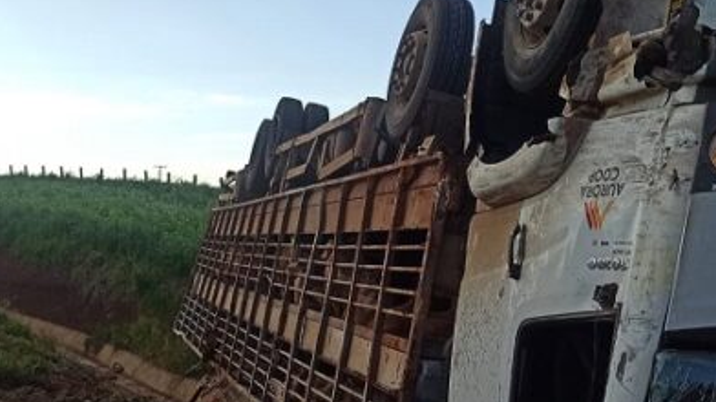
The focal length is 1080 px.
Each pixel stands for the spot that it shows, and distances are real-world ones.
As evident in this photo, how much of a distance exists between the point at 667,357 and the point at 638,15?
1.29 m

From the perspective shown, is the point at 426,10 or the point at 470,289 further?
the point at 426,10

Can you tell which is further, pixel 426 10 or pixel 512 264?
pixel 426 10

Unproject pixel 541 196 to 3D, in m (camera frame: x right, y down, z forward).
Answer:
(0.64, -0.02, 3.76)

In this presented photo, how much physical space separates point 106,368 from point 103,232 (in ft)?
19.7

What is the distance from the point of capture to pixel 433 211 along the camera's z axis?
5.03m

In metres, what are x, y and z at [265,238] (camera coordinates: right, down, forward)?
(-0.78, 0.32, 9.15)

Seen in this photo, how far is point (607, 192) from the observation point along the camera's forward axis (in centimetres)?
328

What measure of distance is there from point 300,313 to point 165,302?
993cm

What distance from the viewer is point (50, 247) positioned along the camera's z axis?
2132 cm

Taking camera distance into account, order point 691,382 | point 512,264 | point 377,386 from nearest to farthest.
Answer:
1. point 691,382
2. point 512,264
3. point 377,386

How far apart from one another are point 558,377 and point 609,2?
1.31 m

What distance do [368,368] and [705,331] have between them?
2762 mm

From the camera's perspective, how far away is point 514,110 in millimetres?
4627

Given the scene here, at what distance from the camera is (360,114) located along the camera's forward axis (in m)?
7.42

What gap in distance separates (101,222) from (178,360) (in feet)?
30.3

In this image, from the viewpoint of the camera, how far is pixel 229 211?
39.7 ft

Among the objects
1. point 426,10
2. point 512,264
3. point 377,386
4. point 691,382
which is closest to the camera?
point 691,382

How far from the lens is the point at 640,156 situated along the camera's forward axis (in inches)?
124

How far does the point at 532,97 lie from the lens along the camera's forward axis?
452 cm

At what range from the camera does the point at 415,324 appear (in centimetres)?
498

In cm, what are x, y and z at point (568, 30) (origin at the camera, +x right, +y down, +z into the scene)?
(78, -63, 397)

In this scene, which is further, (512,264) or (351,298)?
(351,298)
